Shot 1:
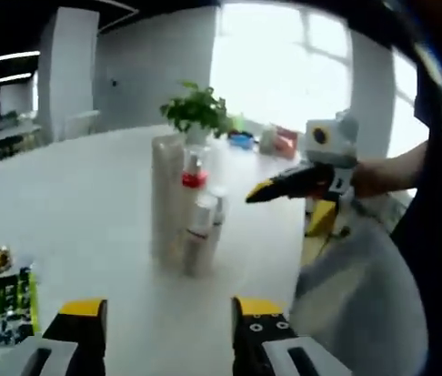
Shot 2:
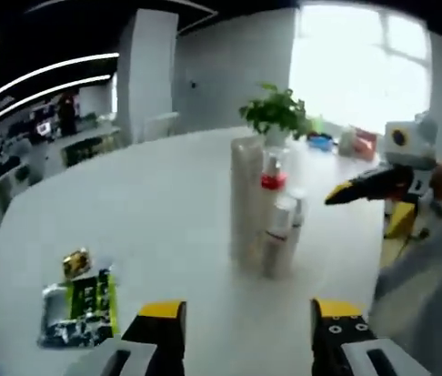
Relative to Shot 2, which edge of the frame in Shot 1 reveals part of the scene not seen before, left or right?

right

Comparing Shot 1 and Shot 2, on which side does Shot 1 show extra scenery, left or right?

right

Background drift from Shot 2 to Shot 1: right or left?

left

